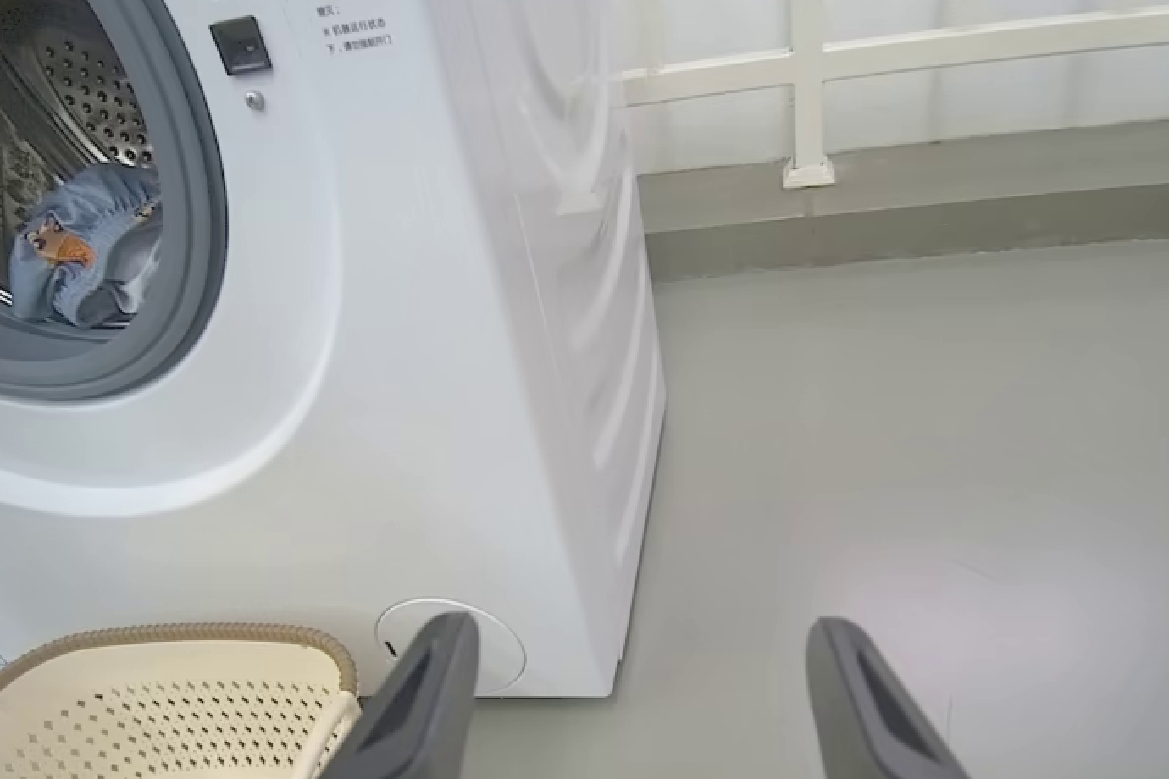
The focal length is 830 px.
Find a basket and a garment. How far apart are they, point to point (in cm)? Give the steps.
Basket: pixel (161, 730), depth ≈ 59.9 cm
Garment: pixel (85, 248), depth ≈ 51.5 cm
Difference in the image plane ≈ 32.9 cm
Depth difference = 59.9 - 51.5 = 8.4 cm
Distance = sqrt(difference in the image plane^2 + depth difference^2) = sqrt(32.9^2 + 8.4^2) = 34.0 cm
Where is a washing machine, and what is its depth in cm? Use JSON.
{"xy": [334, 442], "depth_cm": 46.7}
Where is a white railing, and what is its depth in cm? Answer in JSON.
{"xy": [815, 61], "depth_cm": 107.4}
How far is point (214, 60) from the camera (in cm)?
36.1
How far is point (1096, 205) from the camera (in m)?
1.004
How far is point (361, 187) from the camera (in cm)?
36.9
